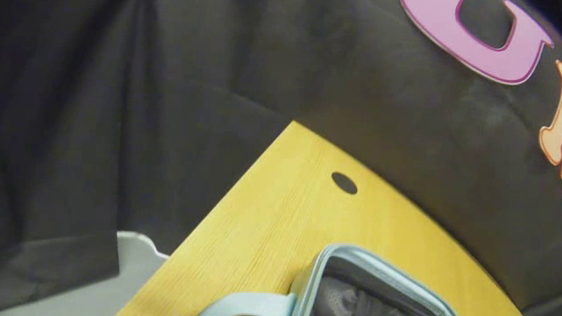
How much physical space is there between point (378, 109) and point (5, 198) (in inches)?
27.82

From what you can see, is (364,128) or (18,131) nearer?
(18,131)

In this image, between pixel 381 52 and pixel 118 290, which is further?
pixel 118 290

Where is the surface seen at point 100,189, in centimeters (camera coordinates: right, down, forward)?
(-39.3, 6.4, 53.2)

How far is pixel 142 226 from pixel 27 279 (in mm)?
399

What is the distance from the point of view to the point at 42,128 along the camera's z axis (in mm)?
356

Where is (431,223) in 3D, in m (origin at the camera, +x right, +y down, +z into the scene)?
(0.333, 0.131, 0.542)

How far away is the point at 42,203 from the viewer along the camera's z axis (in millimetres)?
413

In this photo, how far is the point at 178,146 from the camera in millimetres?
612

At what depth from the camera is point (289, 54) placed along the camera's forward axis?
49.7cm

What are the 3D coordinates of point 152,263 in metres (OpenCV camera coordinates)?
(-0.391, 0.370, 0.760)

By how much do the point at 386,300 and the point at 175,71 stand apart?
53.5cm

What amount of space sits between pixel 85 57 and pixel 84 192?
1.088ft

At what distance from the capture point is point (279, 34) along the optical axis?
47.8 centimetres

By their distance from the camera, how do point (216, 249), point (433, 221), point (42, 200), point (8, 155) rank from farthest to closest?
point (433, 221)
point (42, 200)
point (8, 155)
point (216, 249)

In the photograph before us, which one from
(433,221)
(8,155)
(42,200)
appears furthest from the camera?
(433,221)

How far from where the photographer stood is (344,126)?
1.803 ft

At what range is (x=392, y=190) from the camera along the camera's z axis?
55.2 cm

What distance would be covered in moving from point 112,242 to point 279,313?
25.97 inches

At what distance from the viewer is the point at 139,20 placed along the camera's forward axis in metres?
0.418

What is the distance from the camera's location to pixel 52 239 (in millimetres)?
462

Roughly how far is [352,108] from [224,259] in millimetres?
403

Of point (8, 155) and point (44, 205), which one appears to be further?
point (44, 205)
